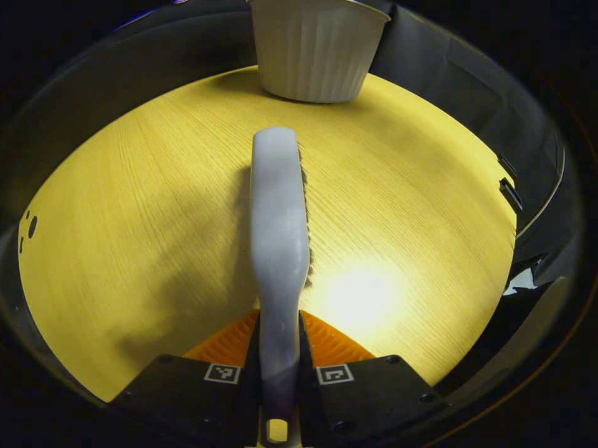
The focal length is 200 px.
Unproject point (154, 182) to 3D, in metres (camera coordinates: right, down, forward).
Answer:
(-0.120, -0.041, 0.132)

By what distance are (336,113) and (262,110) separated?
0.083 metres

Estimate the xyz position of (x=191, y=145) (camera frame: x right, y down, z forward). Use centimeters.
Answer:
(-9.7, -8.4, 15.2)

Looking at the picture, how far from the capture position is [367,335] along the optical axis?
0.359 feet

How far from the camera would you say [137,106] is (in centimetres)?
17.9

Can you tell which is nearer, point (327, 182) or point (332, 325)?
point (332, 325)

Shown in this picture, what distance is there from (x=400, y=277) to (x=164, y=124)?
28.8cm

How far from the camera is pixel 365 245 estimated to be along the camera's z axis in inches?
5.32

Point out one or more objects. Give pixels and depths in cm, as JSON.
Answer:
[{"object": "pale grey small broom", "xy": [278, 236], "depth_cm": 9.9}]

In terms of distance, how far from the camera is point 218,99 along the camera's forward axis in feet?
0.614

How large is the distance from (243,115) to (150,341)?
0.806ft

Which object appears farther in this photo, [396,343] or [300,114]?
[300,114]

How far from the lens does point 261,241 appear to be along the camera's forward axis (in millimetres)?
99

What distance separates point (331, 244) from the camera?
0.434 feet

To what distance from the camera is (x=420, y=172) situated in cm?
17.4

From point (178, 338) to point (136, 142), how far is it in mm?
225

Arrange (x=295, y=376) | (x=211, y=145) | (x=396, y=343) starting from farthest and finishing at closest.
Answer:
(x=211, y=145) > (x=396, y=343) > (x=295, y=376)

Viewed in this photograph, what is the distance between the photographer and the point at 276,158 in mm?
117
